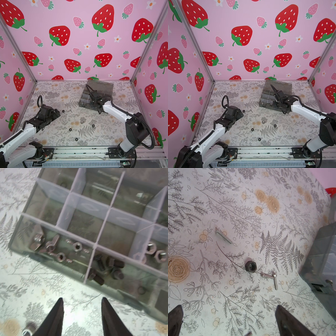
- what depth is pixel (261, 176) at
- 258 mm.
- what is distance of pixel (246, 210) to the camera
- 217 mm.
- Pixel (233, 234) further away than pixel (213, 308)?
- Yes.
- From where this photo was taken, how far away is the black nut located at (250, 266)?
- 198 mm.
- does pixel (189, 262) exceed 100 mm in distance from the camera
- Yes.
- Tell me if pixel (185, 174) is nearer to the camera than 70 mm.
- No.
